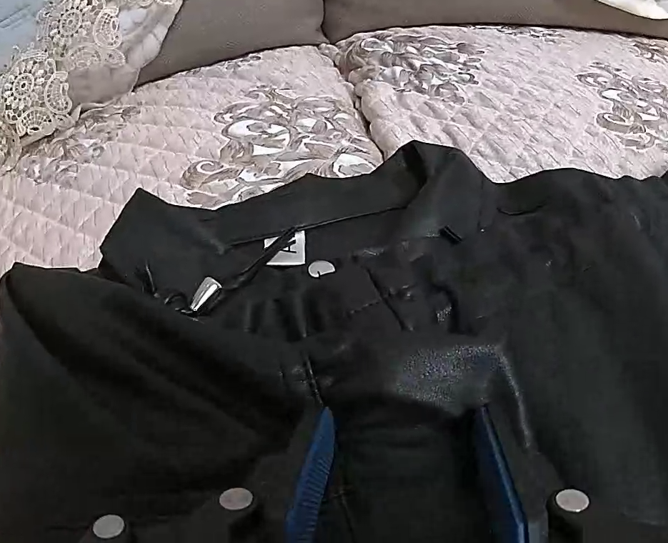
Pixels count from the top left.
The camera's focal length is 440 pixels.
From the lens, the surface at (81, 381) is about 0.14 m away.
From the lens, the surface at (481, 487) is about 0.09 m away.
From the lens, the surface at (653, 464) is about 0.09 m away.
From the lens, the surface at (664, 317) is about 0.12 m away.
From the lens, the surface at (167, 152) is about 0.29 m away.
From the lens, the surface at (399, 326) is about 0.14 m away.
